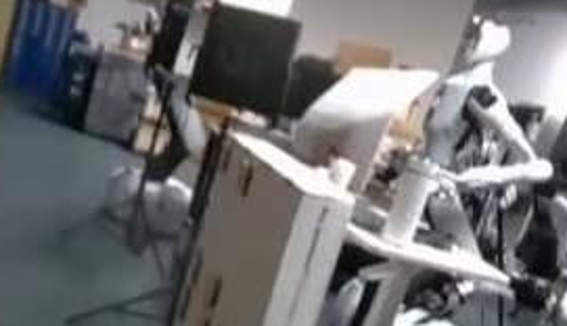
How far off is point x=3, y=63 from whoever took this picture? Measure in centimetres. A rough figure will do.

721cm

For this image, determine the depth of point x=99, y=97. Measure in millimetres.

6474mm

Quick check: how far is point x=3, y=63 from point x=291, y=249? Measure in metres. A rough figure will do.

6.70m

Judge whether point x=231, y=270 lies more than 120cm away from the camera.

yes

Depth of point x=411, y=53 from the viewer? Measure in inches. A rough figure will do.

306in

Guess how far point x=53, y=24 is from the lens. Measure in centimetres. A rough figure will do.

718cm

